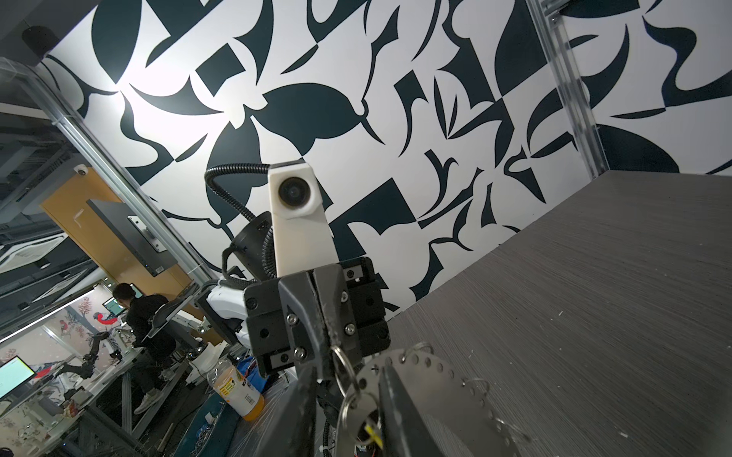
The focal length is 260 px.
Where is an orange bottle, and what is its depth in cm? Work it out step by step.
Location: (237, 389)
Edges: (214, 368), (259, 413)
Apparent span = sqrt((259 - 214)**2 + (413 - 368)**2) = 64 px
True span ~ 16.7 cm
Depth = focal length * true span / apparent span = 260 * 16.7 / 64 = 67.8 cm
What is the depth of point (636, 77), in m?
0.520
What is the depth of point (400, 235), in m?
0.714
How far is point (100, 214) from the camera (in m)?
0.587
